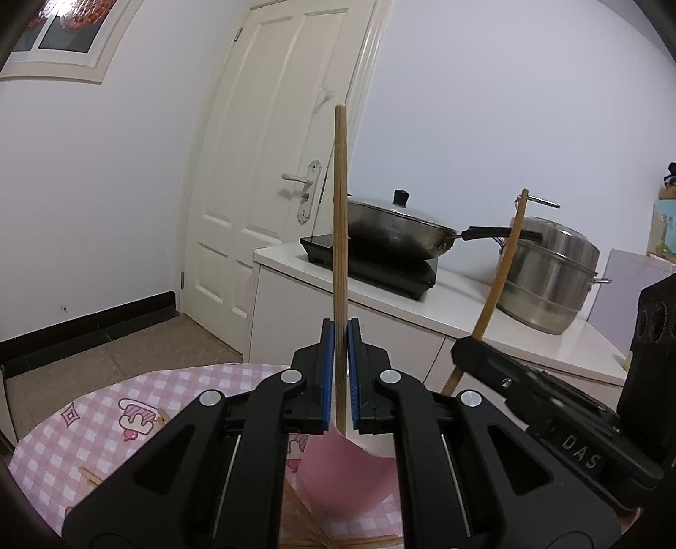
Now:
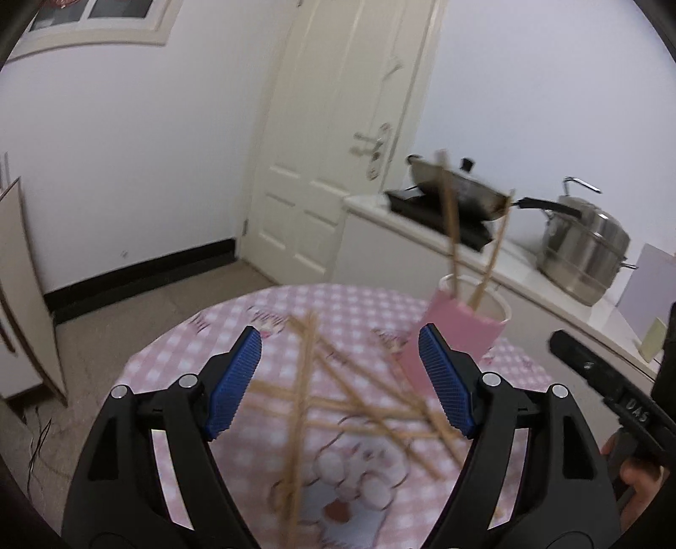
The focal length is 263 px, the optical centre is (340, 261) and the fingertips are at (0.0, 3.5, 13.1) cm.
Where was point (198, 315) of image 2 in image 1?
[72, 405]
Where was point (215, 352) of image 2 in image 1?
[80, 453]
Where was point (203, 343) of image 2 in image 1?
[71, 439]
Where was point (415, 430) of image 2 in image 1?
out of view
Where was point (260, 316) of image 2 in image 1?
[130, 412]
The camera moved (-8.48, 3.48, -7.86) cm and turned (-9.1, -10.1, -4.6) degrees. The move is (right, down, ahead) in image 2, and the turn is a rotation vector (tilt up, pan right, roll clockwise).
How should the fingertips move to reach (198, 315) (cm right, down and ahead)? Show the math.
In image 1: (72, 405)
Lens distortion: too large to triangulate
Depth by eye ~ 25.4 cm
Right of the camera ~ -15.6 cm
Down from the camera ~ 5.9 cm
From the fingertips = (right, down, depth) - fingertips = (-15.6, 5.9, 25.4) - (0.0, 3.5, 13.1) = (-15.6, 2.4, 12.3) cm
Is that point where the fingertips would close? no
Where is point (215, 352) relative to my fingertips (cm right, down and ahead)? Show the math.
In image 1: (80, 453)
Lens distortion: too large to triangulate
Depth by eye ~ 22.1 cm
Right of the camera ~ -12.0 cm
Down from the camera ~ 8.7 cm
From the fingertips = (right, down, depth) - fingertips = (-12.0, 8.7, 22.1) - (0.0, 3.5, 13.1) = (-12.0, 5.2, 9.0) cm
Is that point where the fingertips would close? no
